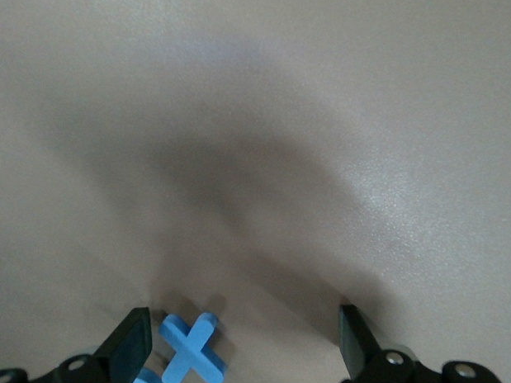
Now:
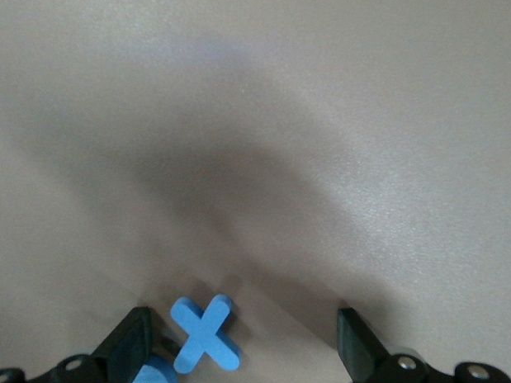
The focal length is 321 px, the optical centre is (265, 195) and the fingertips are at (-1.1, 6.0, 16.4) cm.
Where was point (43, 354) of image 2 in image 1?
[44, 355]
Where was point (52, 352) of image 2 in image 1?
[53, 353]
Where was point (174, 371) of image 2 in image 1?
out of view
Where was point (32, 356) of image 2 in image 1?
[34, 358]
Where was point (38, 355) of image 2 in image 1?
[39, 356]
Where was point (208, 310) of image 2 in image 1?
[193, 328]
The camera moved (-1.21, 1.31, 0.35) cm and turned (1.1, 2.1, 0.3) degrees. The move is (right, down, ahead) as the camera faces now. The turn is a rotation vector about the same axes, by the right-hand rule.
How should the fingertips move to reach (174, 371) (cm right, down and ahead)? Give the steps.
In image 1: out of view, so can't triangulate
Depth by eye ≈ 14.4 cm
Right of the camera = (x - centre x) * depth / focal length = (174 - 265) * 14.4 / 321 = -4.1 cm
Down from the camera = (y - centre y) * depth / focal length = (371 - 195) * 14.4 / 321 = 7.9 cm
From the fingertips = (right, down, depth) - fingertips = (-4.1, 7.9, 14.4) - (-1.1, 6.0, 16.4) = (-3.0, 1.9, -2.0) cm
Between the fingers? maybe
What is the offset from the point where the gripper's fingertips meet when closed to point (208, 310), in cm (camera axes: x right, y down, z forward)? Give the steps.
In image 1: (193, 328)
Lens distortion: small
Corrected for the turn = (193, 328) rotated by (-1.1, -2.1, -0.3) degrees = (181, 337)
Parallax in x = 181 - 208 = -27 px
Pixels from centre = 181 - 265 = -84 px
Depth = (focal length * move right - pixels from centre * move ahead) / parallax = (321 * (-1.21) - (-84) * 0.35) / (-27) = (-388.41 - (-29.4)) / (-27) = -359.01 / (-27) = 13.3 cm
Right of the camera = (x - centre x) * depth / focal length = (208 - 265) * 13.3 / 321 = -2.4 cm
Down from the camera = (y - centre y) * depth / focal length = (310 - 195) * 13.3 / 321 = 4.8 cm
From the fingertips = (right, down, depth) - fingertips = (-2.4, 4.8, 13.3) - (-1.1, 6.0, 16.4) = (-1.3, -1.2, -3.1) cm
Between the fingers? maybe
